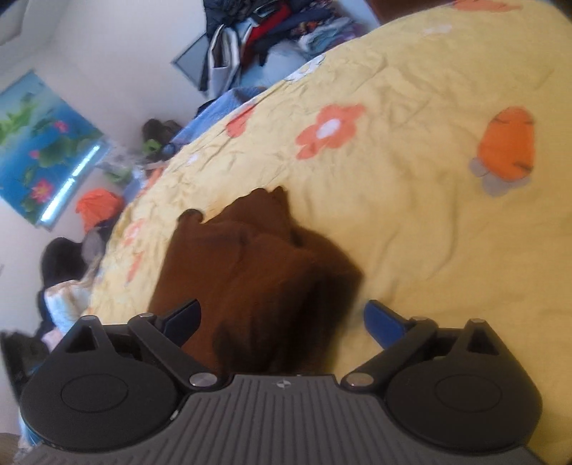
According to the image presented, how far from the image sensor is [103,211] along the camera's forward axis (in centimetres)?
134.6

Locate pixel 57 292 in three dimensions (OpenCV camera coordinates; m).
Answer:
(-0.749, 0.173, 0.640)

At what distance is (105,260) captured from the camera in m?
0.666

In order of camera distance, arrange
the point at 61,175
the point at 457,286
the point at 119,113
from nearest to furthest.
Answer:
the point at 457,286, the point at 61,175, the point at 119,113

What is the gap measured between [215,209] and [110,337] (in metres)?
0.301

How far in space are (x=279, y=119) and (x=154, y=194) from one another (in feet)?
1.501

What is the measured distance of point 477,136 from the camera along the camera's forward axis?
0.491ft

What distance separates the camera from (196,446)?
0.118 feet

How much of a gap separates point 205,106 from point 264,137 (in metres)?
1.868

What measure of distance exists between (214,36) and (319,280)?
194.4 cm

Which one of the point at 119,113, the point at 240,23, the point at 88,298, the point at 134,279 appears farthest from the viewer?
the point at 119,113

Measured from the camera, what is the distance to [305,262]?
14.6cm

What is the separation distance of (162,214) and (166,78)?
8.151ft

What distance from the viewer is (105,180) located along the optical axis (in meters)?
2.153

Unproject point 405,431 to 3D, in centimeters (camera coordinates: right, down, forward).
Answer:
(2.5, 3.8, 3.9)

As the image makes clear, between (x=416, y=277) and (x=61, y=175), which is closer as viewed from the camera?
(x=416, y=277)

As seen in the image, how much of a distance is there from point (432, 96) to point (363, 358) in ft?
0.786

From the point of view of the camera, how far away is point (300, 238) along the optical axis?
0.685 feet

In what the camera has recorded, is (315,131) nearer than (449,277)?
No

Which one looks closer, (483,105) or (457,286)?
(457,286)

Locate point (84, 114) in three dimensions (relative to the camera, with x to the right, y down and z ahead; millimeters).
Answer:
(-2092, -1328, 2006)

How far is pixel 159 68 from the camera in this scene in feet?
6.826

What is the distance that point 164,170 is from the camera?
810 mm
